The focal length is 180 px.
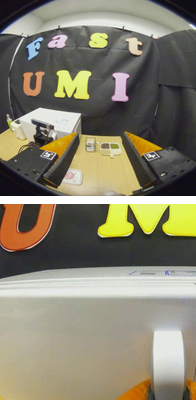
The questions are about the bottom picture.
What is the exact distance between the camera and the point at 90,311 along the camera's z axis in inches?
4.92

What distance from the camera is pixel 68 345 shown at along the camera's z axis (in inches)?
5.51

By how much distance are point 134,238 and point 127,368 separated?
0.467 metres

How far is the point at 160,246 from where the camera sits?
479 millimetres

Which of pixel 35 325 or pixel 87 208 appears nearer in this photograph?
pixel 35 325

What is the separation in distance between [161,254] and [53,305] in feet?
1.438

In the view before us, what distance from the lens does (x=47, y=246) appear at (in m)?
0.574

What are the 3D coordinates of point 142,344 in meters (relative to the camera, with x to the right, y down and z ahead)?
(0.030, 0.034, 0.120)

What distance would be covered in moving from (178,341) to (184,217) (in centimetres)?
50.6

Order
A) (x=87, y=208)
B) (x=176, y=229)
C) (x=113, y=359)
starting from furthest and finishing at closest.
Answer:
1. (x=87, y=208)
2. (x=176, y=229)
3. (x=113, y=359)

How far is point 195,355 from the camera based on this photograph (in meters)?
0.110

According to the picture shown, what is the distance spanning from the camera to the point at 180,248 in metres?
0.458

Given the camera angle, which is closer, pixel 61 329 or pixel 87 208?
pixel 61 329

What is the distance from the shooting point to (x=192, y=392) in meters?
0.093

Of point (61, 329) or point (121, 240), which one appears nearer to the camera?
point (61, 329)

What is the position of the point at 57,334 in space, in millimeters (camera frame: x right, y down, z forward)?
(-34, 29, 140)

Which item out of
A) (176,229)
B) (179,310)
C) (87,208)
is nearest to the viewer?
(179,310)

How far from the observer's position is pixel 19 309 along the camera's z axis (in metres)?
0.148

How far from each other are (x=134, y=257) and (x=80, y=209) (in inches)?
10.84

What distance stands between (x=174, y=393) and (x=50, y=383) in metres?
0.125

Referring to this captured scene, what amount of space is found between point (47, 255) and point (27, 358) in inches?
19.14

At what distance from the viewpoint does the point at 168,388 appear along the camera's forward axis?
0.095 metres

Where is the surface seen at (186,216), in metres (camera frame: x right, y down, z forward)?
(0.242, -0.302, 0.436)
